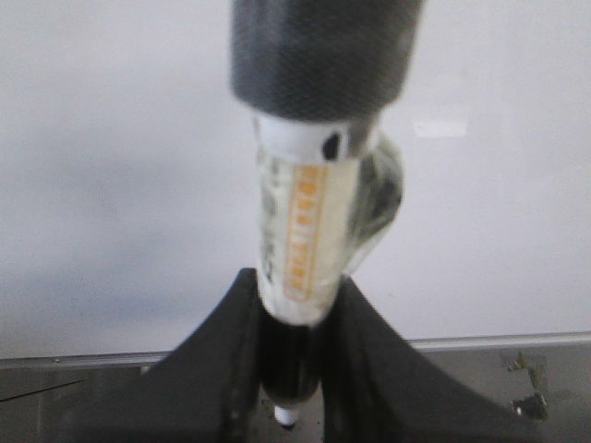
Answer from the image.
Relative to the camera, the spot at <225, 332> sits at a depth of 3.4 in.
From the viewpoint, the spot at <21, 77> is farther than the spot at <195, 338> by approximately 3.8 in.
The distance from the camera to the marker at <301, 241> is 3.1 in.
The spot at <378, 372> and the spot at <49, 371> differ in depth, and the closer of them is the spot at <378, 372>.
The 3D distance between the marker at <301, 241> and the spot at <503, 110> comes to 6.4 in.
The spot at <312, 228> is at a depth of 3.1 in.
The z-distance from the camera to the spot at <503, 110> is 8.0 in.
The estimated distance from the spot at <312, 228> to the spot at <21, 77> is 6.3 in.
